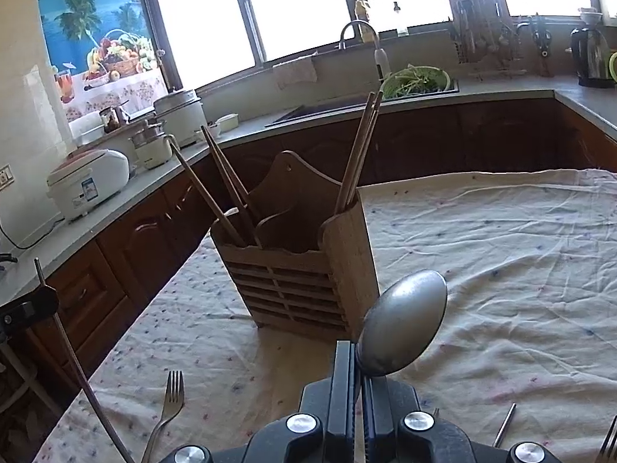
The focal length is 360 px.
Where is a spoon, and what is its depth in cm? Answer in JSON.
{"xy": [405, 319], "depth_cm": 10.0}
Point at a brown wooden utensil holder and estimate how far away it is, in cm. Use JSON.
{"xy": [320, 293], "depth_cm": 32.8}
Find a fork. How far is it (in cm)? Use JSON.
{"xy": [607, 462], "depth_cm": 18.2}
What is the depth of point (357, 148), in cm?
28.8
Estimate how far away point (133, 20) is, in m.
1.651
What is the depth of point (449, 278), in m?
0.412
